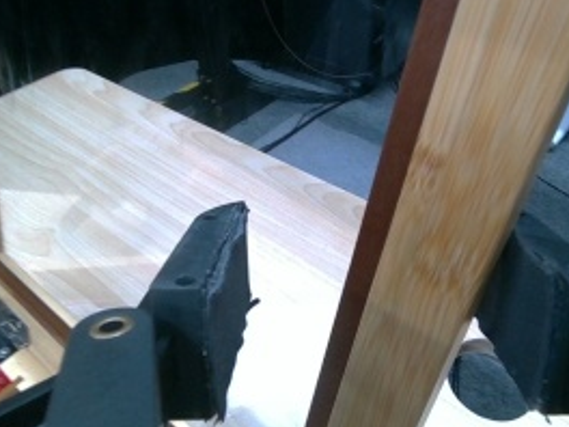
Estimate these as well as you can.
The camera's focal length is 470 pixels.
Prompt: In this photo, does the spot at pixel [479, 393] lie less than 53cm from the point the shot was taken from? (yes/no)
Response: yes

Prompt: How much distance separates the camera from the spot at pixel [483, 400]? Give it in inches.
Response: ~10.0in

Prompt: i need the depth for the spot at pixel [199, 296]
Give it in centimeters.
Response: ~7.2cm

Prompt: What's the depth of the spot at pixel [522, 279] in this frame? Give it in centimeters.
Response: ~7.7cm

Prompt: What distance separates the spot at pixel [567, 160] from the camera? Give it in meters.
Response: ~1.374m

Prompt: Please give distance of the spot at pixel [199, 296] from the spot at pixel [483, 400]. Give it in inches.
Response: ~9.4in

